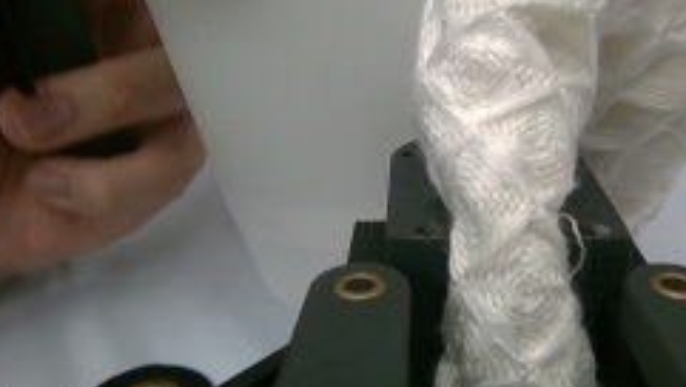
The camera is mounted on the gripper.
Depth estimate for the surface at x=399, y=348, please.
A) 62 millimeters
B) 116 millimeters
A
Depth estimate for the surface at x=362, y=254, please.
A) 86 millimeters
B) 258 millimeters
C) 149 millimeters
A
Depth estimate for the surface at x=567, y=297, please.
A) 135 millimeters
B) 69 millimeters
B
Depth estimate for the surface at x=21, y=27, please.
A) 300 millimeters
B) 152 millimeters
B
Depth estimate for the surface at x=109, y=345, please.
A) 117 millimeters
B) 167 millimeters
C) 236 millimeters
C
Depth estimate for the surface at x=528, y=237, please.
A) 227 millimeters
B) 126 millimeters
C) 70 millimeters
C
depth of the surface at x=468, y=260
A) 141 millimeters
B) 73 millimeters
B
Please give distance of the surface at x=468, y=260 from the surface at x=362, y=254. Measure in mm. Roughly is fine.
18 millimeters
